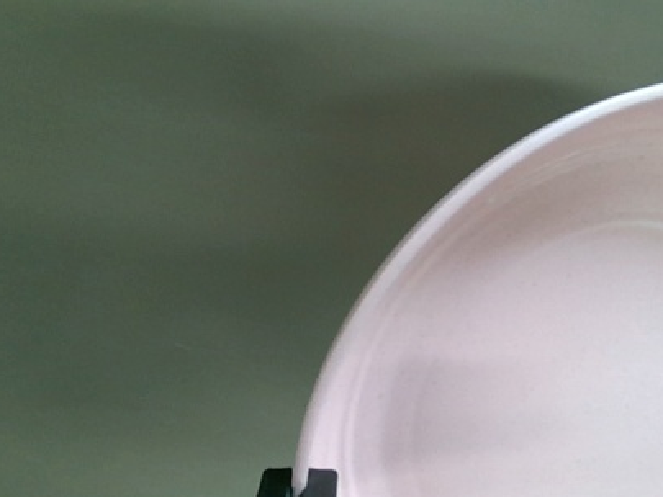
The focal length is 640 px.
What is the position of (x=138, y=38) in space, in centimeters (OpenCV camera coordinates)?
(-8.2, -8.9, 27.2)

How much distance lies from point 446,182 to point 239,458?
0.21m

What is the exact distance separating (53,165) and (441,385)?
21.4cm

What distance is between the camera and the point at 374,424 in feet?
0.56

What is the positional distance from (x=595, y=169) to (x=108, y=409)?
0.30 m

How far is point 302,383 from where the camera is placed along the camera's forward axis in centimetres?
35.8

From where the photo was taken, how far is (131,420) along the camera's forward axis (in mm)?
366

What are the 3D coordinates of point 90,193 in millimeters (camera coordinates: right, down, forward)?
(-114, -26, 302)

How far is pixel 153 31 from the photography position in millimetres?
271

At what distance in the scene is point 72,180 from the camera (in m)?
0.30

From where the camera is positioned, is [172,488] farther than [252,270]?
Yes

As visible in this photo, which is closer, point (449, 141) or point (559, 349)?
point (559, 349)

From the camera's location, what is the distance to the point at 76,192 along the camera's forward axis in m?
0.30

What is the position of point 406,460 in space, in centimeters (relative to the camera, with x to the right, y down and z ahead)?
(2.1, 6.0, 17.6)

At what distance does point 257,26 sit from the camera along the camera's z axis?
0.892 feet

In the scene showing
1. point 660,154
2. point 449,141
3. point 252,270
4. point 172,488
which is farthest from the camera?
point 172,488

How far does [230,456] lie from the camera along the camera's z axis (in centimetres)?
38.2

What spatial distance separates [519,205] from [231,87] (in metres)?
0.17

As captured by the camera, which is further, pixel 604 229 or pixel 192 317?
pixel 192 317

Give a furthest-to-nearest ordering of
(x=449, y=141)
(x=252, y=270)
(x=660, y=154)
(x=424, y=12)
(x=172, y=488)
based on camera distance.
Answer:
(x=172, y=488), (x=252, y=270), (x=449, y=141), (x=424, y=12), (x=660, y=154)

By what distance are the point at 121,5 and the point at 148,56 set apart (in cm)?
2.2

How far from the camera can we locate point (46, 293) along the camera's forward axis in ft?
1.06

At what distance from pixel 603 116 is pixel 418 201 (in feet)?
0.54
